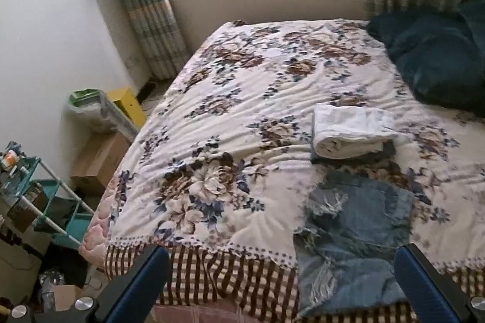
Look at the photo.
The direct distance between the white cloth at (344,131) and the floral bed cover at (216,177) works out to 46 cm.
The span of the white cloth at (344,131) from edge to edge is 28 cm.
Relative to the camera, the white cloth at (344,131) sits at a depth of 85 cm.
